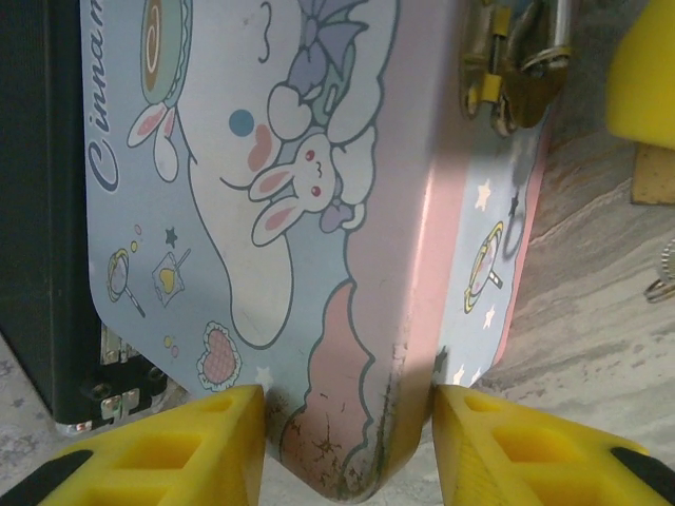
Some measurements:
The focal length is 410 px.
**distance from the pastel tin seen at 316,211 to point 640,288 in cm? Digits only.**
9.1

**distance from point 468,244 to point 367,337 in cm? Digits only.**
2.9

**distance from point 41,217 to point 459,283 in cm? Digits only.**
19.8

**distance from point 615,143 to point 97,369 in cm? Digits only.**
24.7

